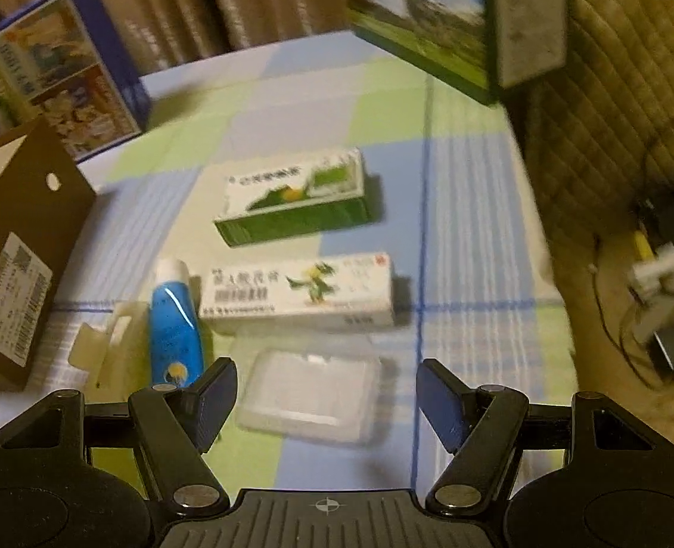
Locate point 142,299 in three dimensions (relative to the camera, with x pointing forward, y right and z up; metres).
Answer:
(0.343, -0.160, -0.022)

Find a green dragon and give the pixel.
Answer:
[298, 293]

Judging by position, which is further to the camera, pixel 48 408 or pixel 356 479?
pixel 356 479

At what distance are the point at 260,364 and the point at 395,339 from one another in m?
0.089

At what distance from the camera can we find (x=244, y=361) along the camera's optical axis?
28.7cm

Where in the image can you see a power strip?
[668, 266]

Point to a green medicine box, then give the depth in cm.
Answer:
(295, 197), 32.6 cm

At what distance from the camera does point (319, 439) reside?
0.243 meters

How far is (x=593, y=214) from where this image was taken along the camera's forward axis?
2.090 feet

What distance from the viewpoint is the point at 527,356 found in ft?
0.799

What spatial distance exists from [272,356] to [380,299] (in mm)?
80

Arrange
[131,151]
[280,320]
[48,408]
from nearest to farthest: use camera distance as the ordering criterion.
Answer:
1. [48,408]
2. [280,320]
3. [131,151]

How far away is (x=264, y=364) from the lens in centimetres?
28.3

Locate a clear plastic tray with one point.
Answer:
(313,394)

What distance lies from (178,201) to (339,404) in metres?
0.266

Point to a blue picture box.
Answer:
(30, 75)

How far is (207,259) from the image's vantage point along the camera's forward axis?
0.353 meters

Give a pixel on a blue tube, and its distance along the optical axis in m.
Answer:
[173, 325], 0.297 m

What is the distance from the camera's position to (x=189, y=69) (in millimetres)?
625

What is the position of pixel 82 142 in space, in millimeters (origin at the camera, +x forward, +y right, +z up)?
(502, -336, 171)

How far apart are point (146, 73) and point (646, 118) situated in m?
1.776

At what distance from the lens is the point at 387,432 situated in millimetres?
237

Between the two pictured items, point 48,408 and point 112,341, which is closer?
point 48,408
